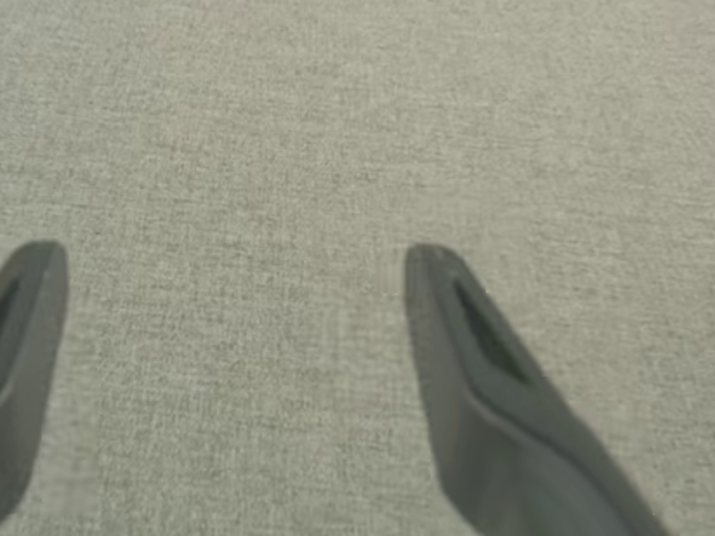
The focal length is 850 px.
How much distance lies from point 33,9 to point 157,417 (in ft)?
0.55

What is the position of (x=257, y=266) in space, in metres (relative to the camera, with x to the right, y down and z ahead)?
(-0.024, 0.000, 0.207)

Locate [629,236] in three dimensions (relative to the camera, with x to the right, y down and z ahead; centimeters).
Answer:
(7.1, -0.9, 24.0)

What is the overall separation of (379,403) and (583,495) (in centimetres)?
11.0

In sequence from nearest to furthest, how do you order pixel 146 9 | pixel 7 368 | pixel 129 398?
pixel 7 368 → pixel 129 398 → pixel 146 9

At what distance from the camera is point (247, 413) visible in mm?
180

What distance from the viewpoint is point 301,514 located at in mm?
169

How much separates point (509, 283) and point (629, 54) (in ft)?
0.43

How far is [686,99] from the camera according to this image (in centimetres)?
29.5

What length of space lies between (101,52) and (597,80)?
0.535ft

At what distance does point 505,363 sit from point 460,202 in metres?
0.15

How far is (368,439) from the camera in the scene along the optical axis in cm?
18.2

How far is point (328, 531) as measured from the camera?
16.8 cm

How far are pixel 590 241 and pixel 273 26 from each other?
4.98 inches

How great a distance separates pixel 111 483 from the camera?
6.44 inches

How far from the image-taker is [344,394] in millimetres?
188

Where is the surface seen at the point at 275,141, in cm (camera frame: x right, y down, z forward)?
(-2.4, -3.6, 24.2)

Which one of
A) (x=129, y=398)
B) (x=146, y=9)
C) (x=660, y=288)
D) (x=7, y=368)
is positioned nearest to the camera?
(x=7, y=368)

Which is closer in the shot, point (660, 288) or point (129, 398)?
point (129, 398)

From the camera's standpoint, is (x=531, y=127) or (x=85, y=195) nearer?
(x=85, y=195)

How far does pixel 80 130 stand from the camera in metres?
0.23

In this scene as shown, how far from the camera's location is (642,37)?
322 mm
